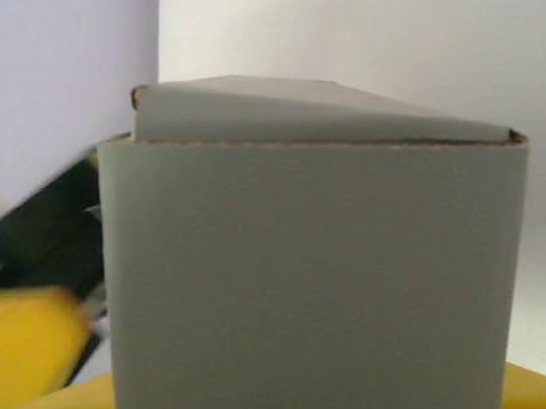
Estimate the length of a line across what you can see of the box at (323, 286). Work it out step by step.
Actual span ≈ 4.3 cm
Endpoints: (106, 286), (513, 286)
Apparent span = 513 − 106 = 407 px
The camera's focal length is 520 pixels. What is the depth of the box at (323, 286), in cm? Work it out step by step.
Depth = focal length × actual span ÷ apparent span = 520 × 4.3 ÷ 407 = 5.5 cm
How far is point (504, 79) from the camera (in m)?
0.20
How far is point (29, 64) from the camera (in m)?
0.59
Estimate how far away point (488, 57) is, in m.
0.20
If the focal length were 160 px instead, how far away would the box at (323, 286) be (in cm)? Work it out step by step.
Depth = focal length × actual span ÷ apparent span = 160 × 4.3 ÷ 407 = 1.7 cm
